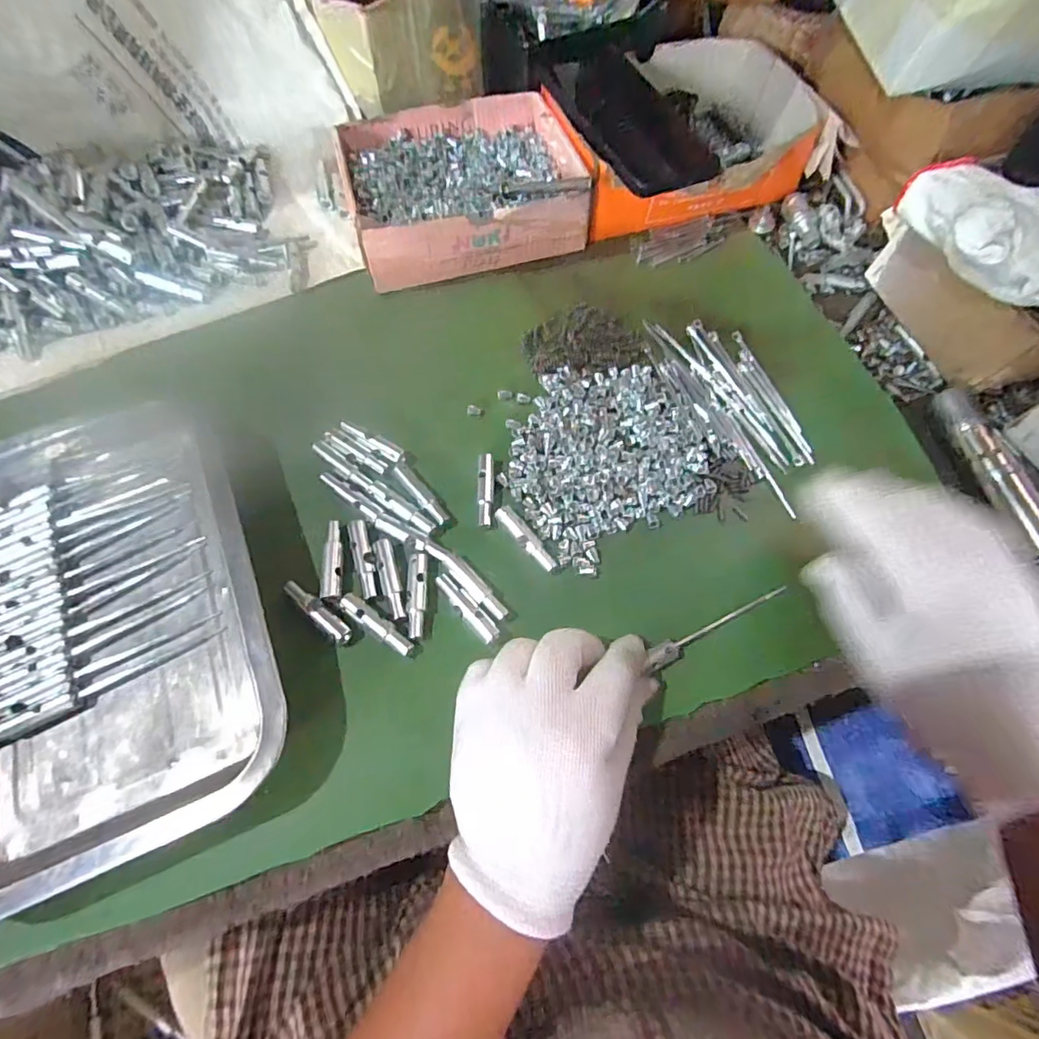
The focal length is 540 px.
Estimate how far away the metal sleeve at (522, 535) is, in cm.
33.5
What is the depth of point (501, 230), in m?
0.405
